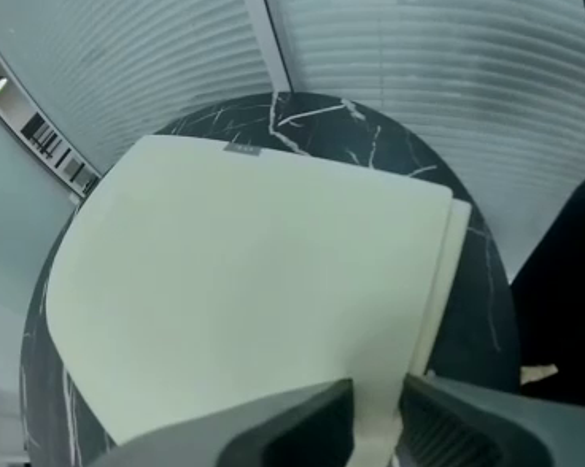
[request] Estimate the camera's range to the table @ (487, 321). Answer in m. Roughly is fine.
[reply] around 0.13 meters
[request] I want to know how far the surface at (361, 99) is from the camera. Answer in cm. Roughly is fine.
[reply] around 41 centimeters
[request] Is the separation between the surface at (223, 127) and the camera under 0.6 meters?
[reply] yep
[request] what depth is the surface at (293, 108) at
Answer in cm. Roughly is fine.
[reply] around 37 centimeters
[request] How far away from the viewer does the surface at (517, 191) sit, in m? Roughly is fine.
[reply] around 0.40 meters
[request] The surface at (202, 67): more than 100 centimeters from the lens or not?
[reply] nope
